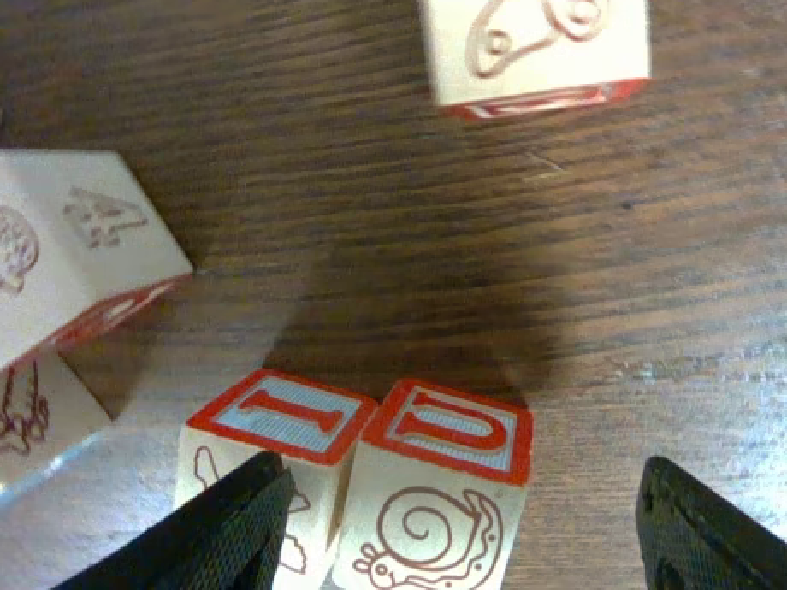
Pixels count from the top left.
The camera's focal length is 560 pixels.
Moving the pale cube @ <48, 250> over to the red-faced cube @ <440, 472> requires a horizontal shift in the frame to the right.
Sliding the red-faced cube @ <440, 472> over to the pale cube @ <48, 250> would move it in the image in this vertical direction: up.
